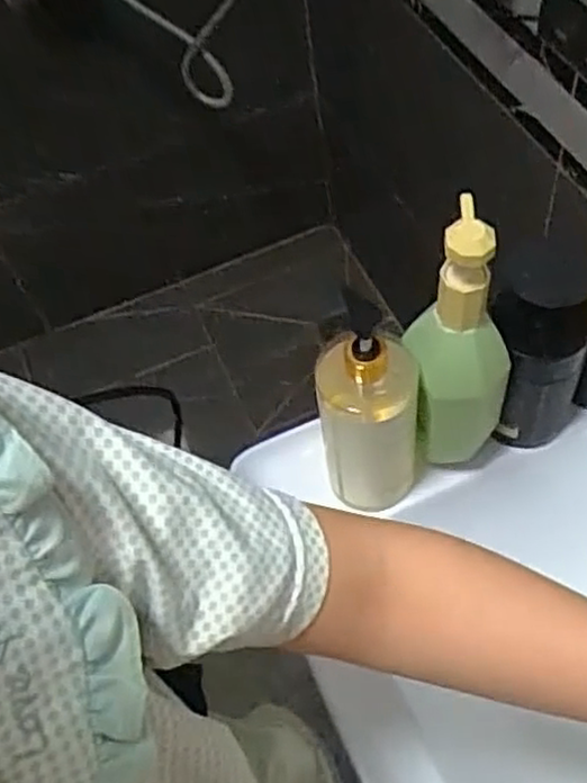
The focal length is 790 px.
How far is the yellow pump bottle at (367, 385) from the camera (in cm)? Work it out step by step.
Edges: (360, 294), (360, 511)
True size ≈ 16.7 cm
Size in the image = 511 − 294 = 217 px
Depth = focal length × true size ÷ size in the image = 790 × 16.7 ÷ 217 = 60.8 cm
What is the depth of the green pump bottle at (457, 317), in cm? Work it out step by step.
Edges: (461, 192), (489, 438)
True size ≈ 18.6 cm
Size in the image = √((489 − 461)² + (438 − 192)²) = 248 px
Depth = focal length × true size ÷ size in the image = 790 × 18.6 ÷ 248 = 59.3 cm
